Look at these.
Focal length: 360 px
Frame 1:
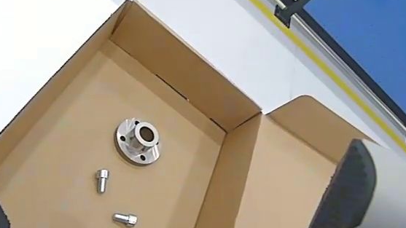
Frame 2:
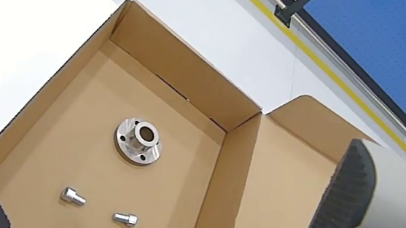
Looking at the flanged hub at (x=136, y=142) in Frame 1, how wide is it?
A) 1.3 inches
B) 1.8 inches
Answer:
B
